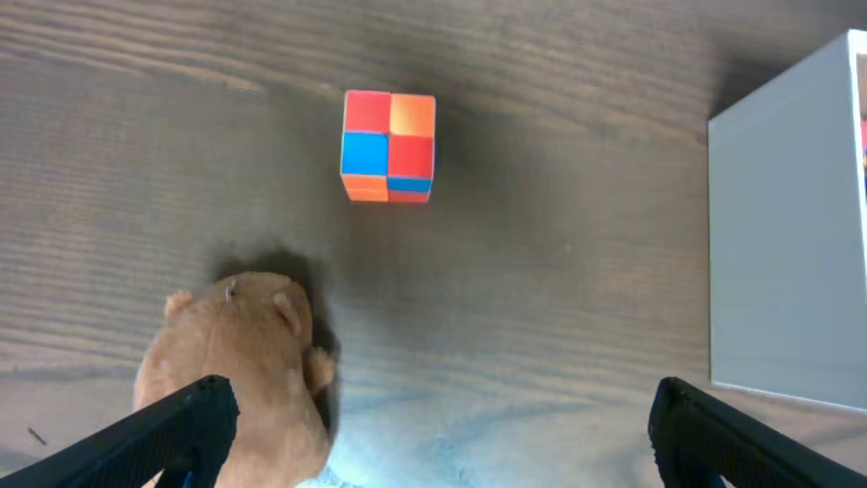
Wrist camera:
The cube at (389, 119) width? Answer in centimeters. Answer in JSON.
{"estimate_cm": 4.9}

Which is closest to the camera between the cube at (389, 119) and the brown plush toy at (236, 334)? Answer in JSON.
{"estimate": "brown plush toy"}

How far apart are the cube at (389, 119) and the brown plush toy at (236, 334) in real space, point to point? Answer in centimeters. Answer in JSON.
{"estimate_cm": 13.2}

